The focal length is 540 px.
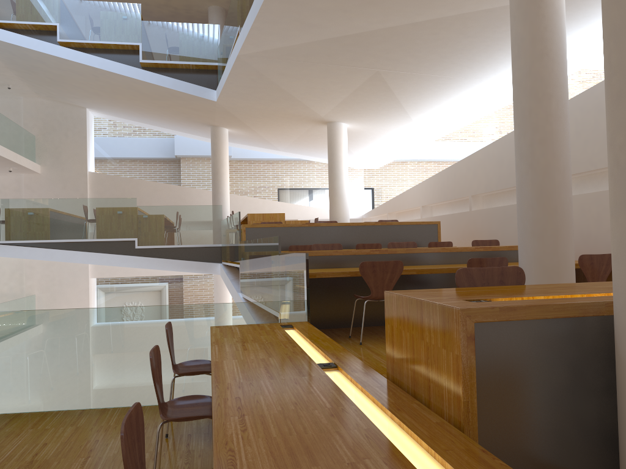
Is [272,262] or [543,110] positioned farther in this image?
[272,262]

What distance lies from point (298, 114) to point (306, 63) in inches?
131

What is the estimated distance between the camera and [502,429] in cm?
175

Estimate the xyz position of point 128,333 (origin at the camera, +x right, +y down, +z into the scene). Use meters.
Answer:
(-1.42, 0.77, 4.18)

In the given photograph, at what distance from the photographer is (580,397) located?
1811 mm

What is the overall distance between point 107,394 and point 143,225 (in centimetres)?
656

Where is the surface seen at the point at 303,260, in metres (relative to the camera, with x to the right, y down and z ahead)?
(-0.08, 0.21, 4.42)

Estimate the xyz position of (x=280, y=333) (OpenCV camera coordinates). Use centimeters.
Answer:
(-22, 68, 375)

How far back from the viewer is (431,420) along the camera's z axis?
70.8 inches

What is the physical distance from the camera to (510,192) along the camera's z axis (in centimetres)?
847

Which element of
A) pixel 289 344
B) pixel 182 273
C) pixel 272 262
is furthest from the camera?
pixel 182 273

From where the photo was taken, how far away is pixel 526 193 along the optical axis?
4.40 m

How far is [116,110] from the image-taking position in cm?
1377

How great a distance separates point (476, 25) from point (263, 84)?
385 centimetres

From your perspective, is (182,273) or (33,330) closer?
(33,330)

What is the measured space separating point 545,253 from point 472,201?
511 centimetres

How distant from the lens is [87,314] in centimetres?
415

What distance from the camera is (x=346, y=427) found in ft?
5.73

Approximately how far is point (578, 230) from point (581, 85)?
1789mm

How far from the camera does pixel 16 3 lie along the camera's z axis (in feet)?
33.0

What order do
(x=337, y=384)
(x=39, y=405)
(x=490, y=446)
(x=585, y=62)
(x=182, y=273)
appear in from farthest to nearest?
1. (x=182, y=273)
2. (x=585, y=62)
3. (x=39, y=405)
4. (x=337, y=384)
5. (x=490, y=446)

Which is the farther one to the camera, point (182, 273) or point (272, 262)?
point (182, 273)

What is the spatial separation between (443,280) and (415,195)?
248 inches
